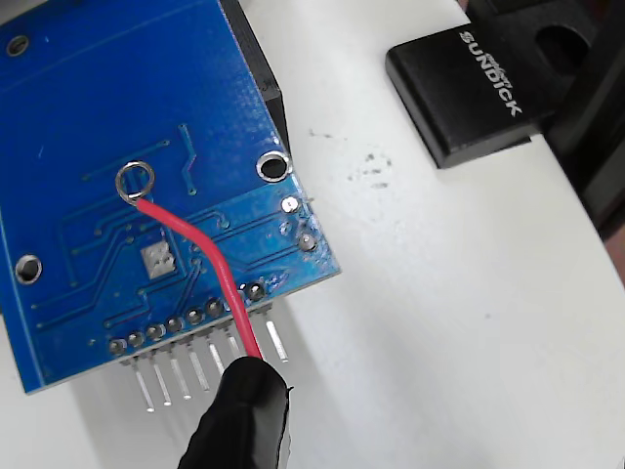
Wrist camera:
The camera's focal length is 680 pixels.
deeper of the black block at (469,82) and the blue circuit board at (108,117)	black block
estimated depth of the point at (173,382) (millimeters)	232
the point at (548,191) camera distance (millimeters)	253
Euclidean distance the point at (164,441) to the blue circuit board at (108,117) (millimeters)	117
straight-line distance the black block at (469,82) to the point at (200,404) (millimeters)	159
